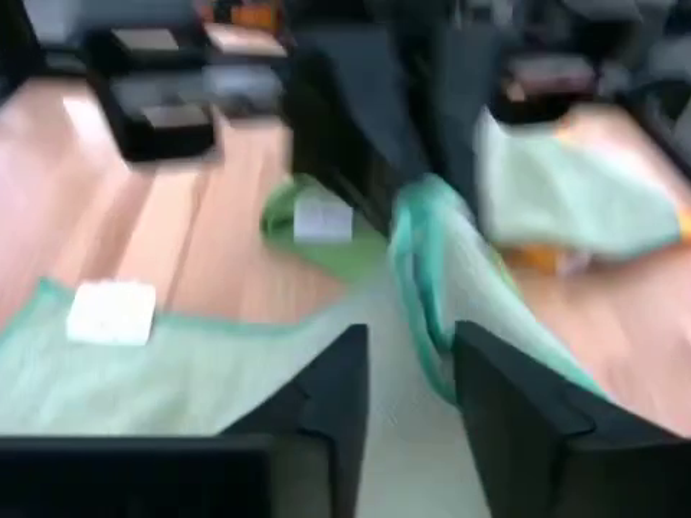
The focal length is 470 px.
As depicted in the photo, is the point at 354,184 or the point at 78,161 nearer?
the point at 354,184

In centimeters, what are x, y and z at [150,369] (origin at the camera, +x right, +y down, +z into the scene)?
(-12.0, 6.8, 29.1)

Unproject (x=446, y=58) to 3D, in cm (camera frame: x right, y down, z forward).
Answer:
(3.0, -6.0, 13.8)

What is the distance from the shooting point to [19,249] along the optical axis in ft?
1.17

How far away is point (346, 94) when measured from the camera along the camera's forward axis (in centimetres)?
13.0

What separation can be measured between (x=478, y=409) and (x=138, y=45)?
0.13m

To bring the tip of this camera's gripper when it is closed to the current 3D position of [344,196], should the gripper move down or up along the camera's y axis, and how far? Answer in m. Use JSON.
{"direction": "up", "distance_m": 0.040}

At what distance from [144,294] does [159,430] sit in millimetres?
106

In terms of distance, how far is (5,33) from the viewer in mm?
503

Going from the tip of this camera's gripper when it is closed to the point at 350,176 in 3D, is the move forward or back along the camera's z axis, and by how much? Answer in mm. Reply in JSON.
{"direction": "forward", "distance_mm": 40}

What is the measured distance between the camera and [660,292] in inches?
14.19

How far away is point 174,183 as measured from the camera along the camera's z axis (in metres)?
0.42

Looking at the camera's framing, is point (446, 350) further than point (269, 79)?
No

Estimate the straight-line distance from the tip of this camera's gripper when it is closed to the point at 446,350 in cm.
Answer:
1.3

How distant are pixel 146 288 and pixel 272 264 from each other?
92 mm

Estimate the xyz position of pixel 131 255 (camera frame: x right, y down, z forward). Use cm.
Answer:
(-16.2, -0.3, 35.9)

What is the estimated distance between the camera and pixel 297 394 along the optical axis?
70 mm

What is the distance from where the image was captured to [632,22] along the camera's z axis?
6.19 inches

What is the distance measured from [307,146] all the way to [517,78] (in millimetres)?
84

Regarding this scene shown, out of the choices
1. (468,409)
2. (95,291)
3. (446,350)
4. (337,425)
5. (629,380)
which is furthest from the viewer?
(95,291)

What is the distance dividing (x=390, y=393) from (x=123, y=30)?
23.4 cm

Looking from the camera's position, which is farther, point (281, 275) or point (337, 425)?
point (281, 275)

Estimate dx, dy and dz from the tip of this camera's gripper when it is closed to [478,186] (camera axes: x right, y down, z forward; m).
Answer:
(0.023, -0.040, 0.023)

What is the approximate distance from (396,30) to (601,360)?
0.27 meters

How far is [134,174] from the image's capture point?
1.411 feet

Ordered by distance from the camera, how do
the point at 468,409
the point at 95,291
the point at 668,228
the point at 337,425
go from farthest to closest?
the point at 668,228 → the point at 95,291 → the point at 468,409 → the point at 337,425

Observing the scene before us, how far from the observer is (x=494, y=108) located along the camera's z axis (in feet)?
0.64
